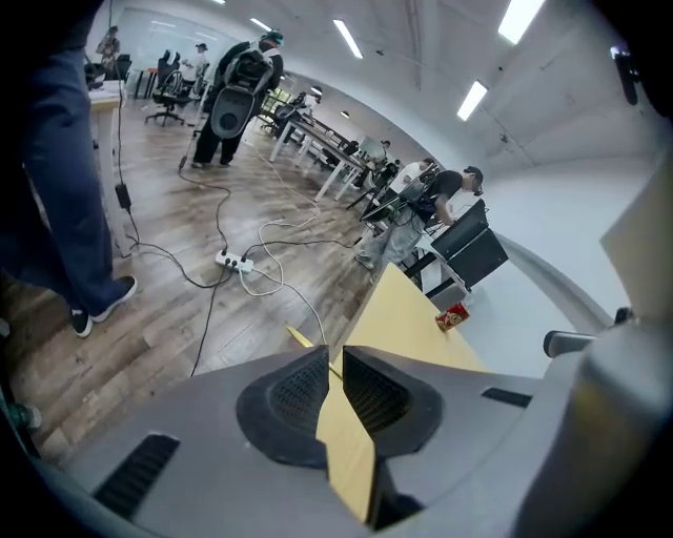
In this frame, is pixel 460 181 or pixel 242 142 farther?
pixel 242 142

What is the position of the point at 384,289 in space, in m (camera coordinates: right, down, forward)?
(0.105, 0.049, 0.346)

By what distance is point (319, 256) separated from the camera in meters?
1.466

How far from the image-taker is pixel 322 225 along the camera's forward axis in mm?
1868

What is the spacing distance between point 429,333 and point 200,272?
3.535 feet

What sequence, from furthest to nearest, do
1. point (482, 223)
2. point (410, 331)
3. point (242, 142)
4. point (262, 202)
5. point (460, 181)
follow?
point (242, 142) → point (262, 202) → point (460, 181) → point (482, 223) → point (410, 331)

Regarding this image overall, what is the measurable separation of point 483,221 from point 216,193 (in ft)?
7.187

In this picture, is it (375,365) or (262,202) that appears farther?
(262,202)

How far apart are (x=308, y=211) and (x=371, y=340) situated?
6.185 feet

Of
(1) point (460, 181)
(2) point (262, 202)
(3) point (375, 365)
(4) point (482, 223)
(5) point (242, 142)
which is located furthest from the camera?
(5) point (242, 142)

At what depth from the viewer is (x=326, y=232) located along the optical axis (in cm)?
181.9

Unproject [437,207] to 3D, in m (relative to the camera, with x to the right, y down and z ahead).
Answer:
(0.859, -0.517, 1.187)

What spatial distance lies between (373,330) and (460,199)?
4.535m

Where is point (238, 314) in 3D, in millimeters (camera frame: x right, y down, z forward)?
(-530, 252, 753)

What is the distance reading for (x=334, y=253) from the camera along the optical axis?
5.435 feet

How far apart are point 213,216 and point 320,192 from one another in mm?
1466

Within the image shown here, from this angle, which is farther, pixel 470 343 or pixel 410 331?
pixel 470 343

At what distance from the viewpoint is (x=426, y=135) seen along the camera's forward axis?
2979mm

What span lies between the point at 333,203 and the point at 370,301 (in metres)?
2.578

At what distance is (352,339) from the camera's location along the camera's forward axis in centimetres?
20.7

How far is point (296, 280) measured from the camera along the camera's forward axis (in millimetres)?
1137

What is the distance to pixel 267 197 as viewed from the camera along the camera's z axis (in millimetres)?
1564

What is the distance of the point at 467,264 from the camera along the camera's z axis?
117.3cm
